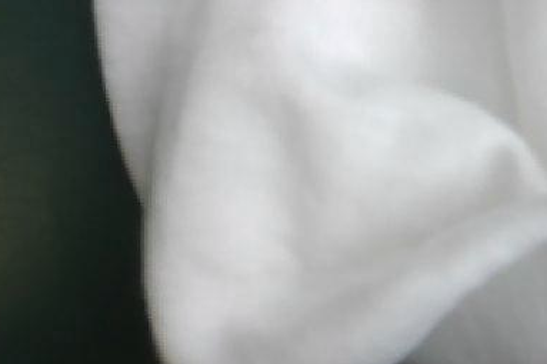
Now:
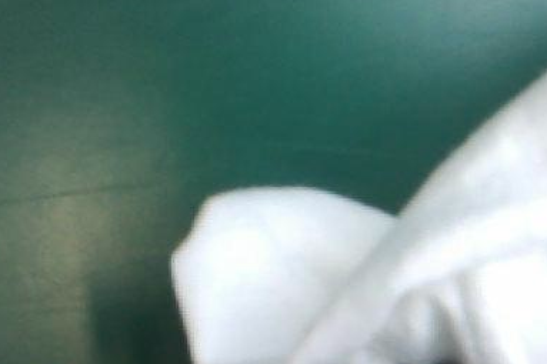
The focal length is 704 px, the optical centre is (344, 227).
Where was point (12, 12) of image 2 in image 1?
out of view
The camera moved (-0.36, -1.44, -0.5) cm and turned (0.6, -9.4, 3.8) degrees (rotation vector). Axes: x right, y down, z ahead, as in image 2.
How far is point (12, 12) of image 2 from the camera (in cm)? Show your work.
Match in image 1: out of view, so can't triangulate
Estimated depth ≈ 10.6 cm
